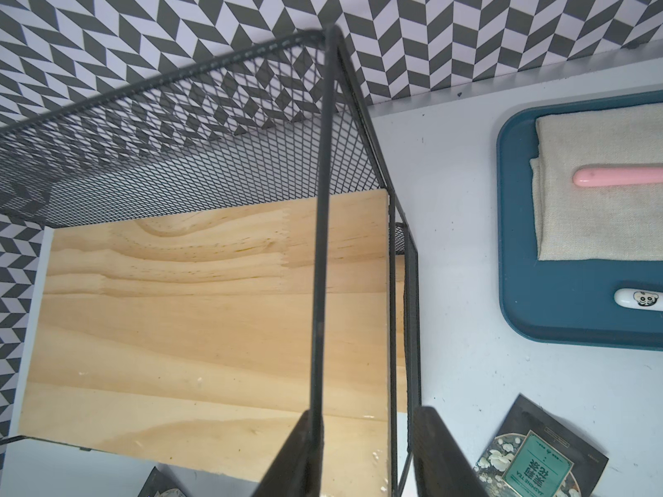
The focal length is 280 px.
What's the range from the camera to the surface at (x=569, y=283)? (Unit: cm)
I'd say 26.7cm.
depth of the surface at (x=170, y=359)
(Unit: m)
0.188m or so.
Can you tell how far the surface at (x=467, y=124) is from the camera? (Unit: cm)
Looks like 33.7cm.
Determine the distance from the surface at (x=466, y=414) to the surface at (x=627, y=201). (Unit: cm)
Around 25.1cm.
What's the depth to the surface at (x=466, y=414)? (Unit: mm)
I'd say 273mm.
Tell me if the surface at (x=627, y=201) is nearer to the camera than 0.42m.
yes
